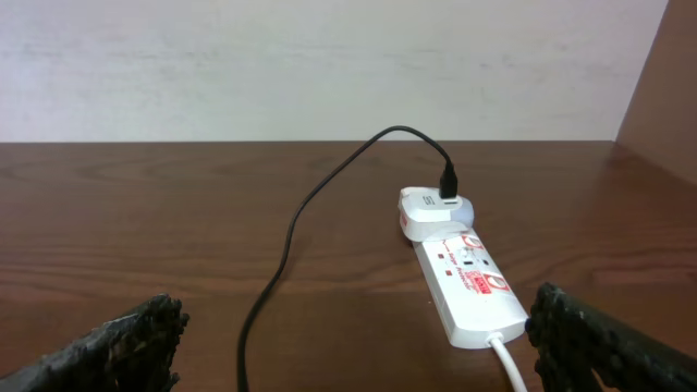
- If I'm looking through this camera, how far away is the spot at <464, 131>?
- 63.8 cm
- What distance is the spot at <217, 260> from the camera at?
- 35.1 cm
- Along the viewing direction, how far away is the spot at <24, 37>?
- 50.7 cm
- how far away is the spot at <193, 254> from the camera in this shot
- 35.8 cm
- Which of the spot at <142, 25> or the spot at <520, 107> is the shorter distance from the camera?
- The spot at <142, 25>
- What is the distance between the camera and the spot at <269, 253>?
- 36.2 cm
- What distance separates the spot at <142, 25> from the spot at <520, 107>?
- 62.4 cm
